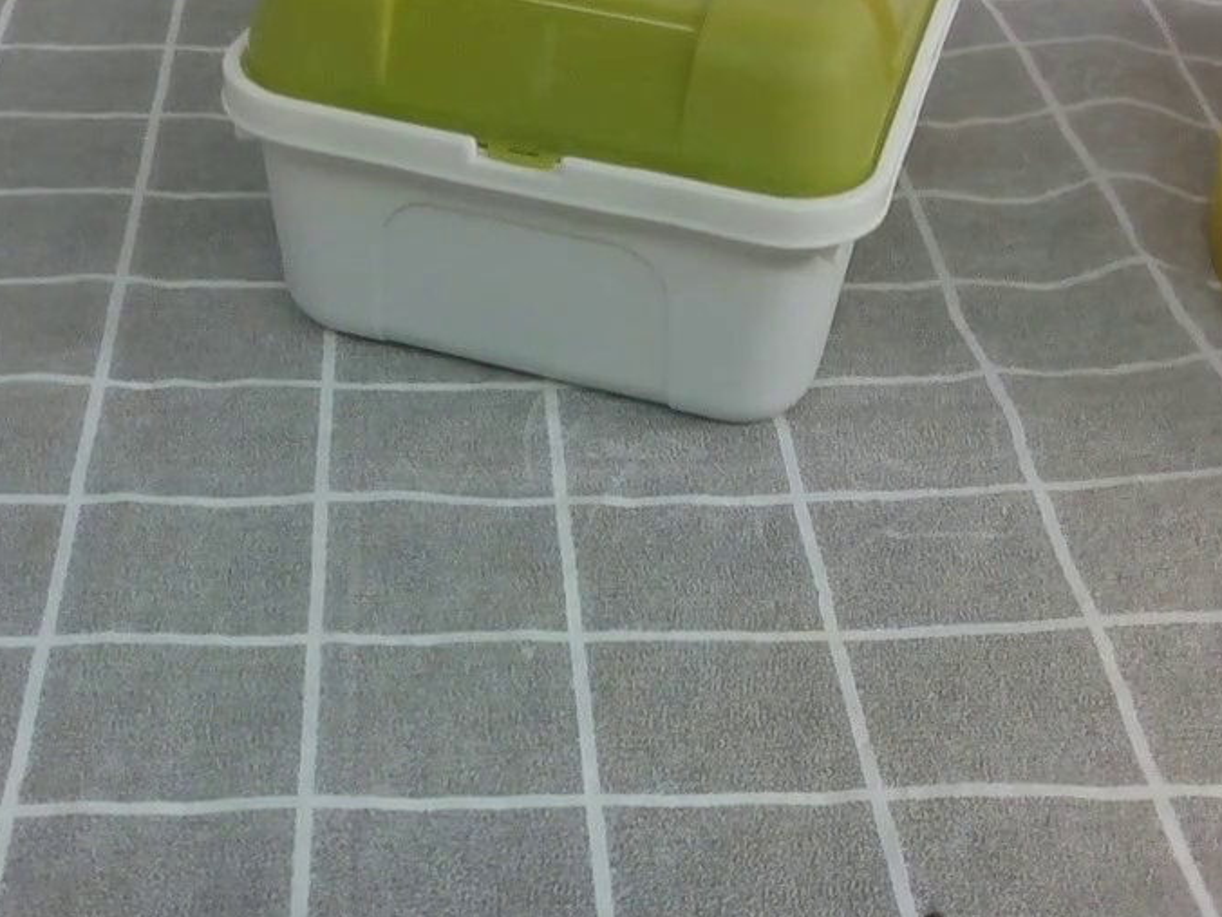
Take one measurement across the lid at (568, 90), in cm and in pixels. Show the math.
Real size ≈ 12.6 cm
Endpoints: (268, 90), (902, 90)
Size in the image = 902 − 268 = 634 px
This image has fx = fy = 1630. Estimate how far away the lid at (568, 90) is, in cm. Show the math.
Depth = focal length × real size ÷ size in the image = 1630 × 12.6 ÷ 634 = 32.4 cm
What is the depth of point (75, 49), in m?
0.50
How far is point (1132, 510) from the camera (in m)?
0.35
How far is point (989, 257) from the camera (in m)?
0.43
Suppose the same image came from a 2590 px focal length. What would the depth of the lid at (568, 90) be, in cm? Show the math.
Depth = focal length × real size ÷ size in the image = 2590 × 12.6 ÷ 634 = 51.5 cm
